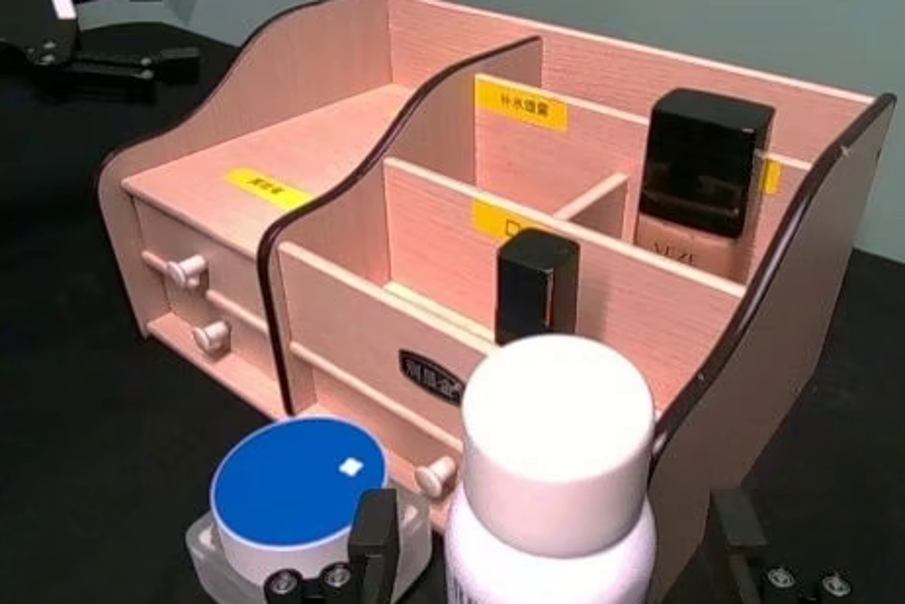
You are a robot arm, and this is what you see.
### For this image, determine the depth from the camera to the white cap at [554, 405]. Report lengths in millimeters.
Approximately 137 millimeters.

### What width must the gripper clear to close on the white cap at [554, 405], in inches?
Approximately 1.3 inches.

